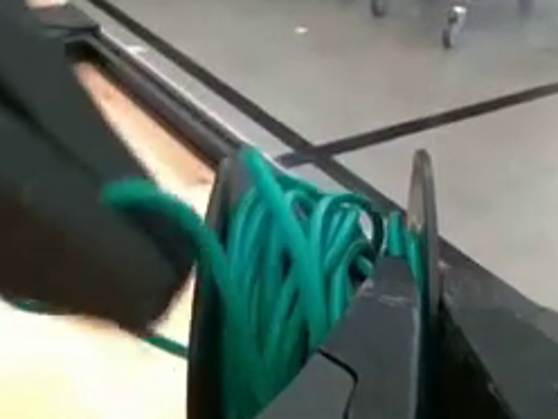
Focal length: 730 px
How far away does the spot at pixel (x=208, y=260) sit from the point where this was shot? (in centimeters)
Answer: 10.8 centimeters
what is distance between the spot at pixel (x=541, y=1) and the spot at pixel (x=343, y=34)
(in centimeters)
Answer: 131.1 centimeters
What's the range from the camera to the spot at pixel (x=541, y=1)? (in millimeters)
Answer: 3584 millimeters
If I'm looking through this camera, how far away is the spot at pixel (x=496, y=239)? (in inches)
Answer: 70.7 inches
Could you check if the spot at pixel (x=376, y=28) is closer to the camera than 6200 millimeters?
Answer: Yep
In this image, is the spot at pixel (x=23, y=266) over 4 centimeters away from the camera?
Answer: Yep
